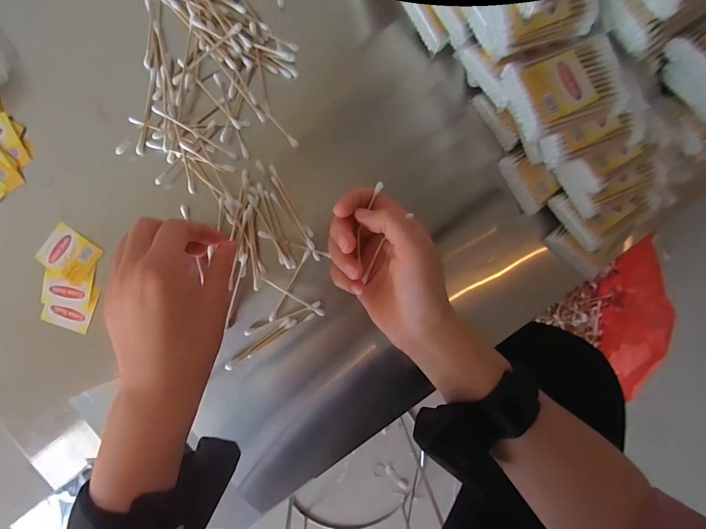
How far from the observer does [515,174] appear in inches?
11.57

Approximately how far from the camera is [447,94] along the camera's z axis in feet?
1.05

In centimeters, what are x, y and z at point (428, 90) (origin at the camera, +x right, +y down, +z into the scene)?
(7.6, -17.6, 33.0)

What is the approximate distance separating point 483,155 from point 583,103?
0.406ft

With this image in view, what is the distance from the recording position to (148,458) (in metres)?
0.20

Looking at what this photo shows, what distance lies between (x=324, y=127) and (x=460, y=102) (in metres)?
0.16

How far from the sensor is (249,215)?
28.4 centimetres

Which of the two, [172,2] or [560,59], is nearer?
[560,59]

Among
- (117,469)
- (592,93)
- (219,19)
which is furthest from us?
(219,19)

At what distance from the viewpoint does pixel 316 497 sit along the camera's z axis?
2.596 feet

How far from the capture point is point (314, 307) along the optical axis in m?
0.30

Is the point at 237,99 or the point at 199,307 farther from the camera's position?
the point at 237,99

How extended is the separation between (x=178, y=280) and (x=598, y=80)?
1.039 feet

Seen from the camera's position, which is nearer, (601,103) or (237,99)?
(601,103)

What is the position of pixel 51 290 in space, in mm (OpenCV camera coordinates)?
(-260, 22, 283)

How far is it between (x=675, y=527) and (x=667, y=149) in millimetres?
272

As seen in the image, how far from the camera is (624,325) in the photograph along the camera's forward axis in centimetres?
60.9

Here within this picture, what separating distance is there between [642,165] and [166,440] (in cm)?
40.7

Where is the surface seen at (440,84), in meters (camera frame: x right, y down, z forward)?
(0.085, -0.175, 0.319)

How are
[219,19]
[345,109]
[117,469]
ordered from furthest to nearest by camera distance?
1. [345,109]
2. [219,19]
3. [117,469]

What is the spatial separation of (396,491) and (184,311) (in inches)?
32.00

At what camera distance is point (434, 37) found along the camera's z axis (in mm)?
277

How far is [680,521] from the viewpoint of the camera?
21.6cm
